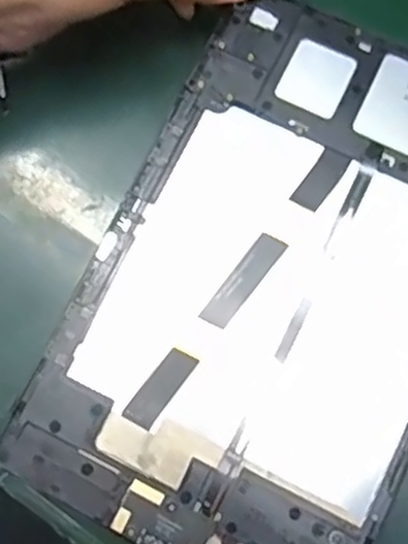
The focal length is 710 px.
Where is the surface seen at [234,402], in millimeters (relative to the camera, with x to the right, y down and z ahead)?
(13, 52, 292)

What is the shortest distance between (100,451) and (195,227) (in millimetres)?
100

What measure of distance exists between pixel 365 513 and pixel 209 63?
19.9 cm

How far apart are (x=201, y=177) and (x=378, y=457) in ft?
0.447

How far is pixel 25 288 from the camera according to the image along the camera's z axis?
331 mm

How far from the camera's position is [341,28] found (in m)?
0.318

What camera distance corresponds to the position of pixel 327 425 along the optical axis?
290 millimetres

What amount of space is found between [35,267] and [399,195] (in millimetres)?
168

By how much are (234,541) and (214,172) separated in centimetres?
15.0

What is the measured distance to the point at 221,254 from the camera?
30.3cm

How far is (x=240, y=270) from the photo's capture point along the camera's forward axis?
0.299m

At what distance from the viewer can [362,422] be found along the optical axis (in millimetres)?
290

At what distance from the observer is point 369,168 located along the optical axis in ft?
1.010

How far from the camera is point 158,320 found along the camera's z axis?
29.9 centimetres

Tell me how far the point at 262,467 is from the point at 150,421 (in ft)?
0.158

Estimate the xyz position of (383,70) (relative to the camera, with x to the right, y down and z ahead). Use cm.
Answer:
(8.1, -9.1, 31.7)

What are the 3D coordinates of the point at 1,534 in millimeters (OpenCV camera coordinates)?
(-124, 160, 444)

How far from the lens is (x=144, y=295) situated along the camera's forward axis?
301 mm
